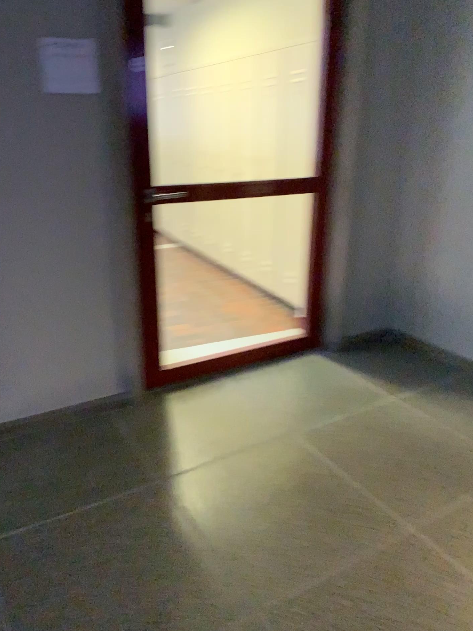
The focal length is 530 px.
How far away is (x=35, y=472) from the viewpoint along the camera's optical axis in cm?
222

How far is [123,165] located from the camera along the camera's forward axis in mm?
2372

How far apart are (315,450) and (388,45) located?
89.2 inches

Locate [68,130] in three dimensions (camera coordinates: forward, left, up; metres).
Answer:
(2.24, 0.71, 0.79)

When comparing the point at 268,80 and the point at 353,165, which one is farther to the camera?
the point at 268,80

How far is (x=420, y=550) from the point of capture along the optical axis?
1.85 metres

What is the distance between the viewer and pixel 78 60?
2.17 metres

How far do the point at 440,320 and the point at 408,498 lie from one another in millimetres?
1522

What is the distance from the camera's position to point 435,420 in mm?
2641

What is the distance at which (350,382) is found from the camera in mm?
3033

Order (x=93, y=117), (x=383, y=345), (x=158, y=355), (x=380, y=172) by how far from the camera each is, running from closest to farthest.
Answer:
(x=93, y=117) → (x=158, y=355) → (x=380, y=172) → (x=383, y=345)

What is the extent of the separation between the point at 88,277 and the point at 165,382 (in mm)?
788

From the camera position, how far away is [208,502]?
206 cm

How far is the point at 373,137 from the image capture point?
3.11 metres

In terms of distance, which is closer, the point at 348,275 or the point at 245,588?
the point at 245,588

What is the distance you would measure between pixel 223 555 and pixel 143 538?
11.6 inches

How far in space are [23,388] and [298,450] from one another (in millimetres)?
1306

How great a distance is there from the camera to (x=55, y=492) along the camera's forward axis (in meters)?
2.11

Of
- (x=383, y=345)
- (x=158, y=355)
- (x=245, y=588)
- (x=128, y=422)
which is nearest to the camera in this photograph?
(x=245, y=588)

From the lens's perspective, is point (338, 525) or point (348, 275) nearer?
point (338, 525)

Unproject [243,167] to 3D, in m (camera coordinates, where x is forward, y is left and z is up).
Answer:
(4.67, -0.06, 1.30)

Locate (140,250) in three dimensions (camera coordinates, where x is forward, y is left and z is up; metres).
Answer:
(2.51, 0.45, 0.31)

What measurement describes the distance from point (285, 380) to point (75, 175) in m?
1.59
